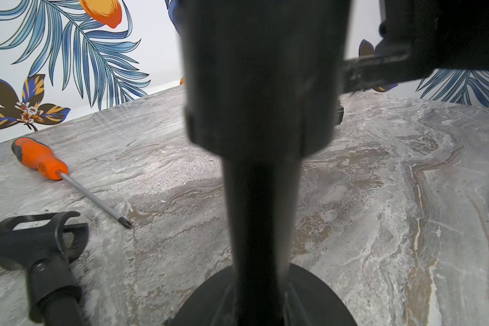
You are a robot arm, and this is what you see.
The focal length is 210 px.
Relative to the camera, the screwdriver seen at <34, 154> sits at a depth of 26.3 cm.
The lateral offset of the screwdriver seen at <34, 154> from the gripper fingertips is 28.1 cm to the left.
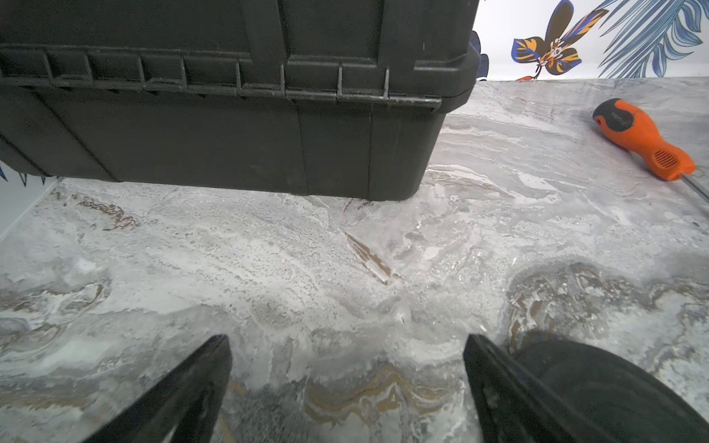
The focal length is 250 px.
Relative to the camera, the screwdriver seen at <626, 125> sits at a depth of 27.2 cm.
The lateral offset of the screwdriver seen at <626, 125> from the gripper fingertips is 30.5 cm to the right.
